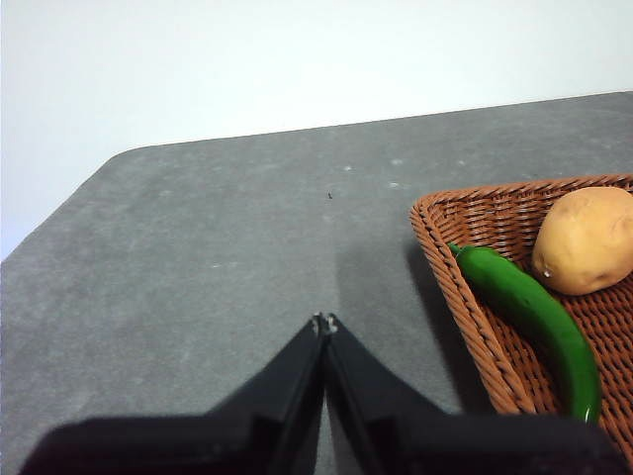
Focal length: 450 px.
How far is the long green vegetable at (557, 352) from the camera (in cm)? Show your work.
Actual size ≈ 12.6 cm
Edges: (481, 246), (599, 411)
Apparent size = sqrt((599 - 481)^2 + (411 - 246)^2) = 203 px
Depth = focal length * actual size / apparent size = 450 * 12.6 / 203 = 27.9 cm
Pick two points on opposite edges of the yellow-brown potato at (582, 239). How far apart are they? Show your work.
Actual size ≈ 7.4 cm
Edges: (582, 188), (582, 294)
Apparent size = 294 - 188 = 106 px
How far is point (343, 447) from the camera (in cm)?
9.5
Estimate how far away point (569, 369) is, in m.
0.233
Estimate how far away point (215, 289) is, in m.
0.381
